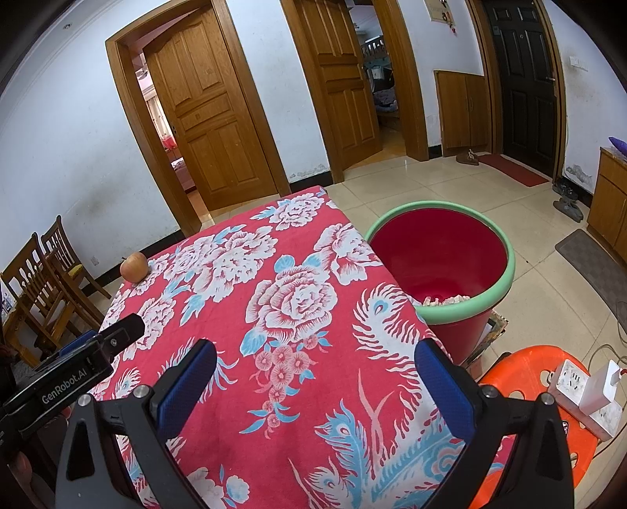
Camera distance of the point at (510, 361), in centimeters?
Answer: 24.0 centimeters.
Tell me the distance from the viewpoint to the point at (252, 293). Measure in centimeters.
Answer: 30.7 centimeters.
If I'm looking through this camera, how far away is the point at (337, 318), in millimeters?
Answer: 245 millimeters.
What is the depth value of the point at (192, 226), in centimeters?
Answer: 185.6 centimeters.
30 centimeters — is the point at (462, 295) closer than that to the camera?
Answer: No.
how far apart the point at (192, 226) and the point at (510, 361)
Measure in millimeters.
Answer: 2156 millimeters.
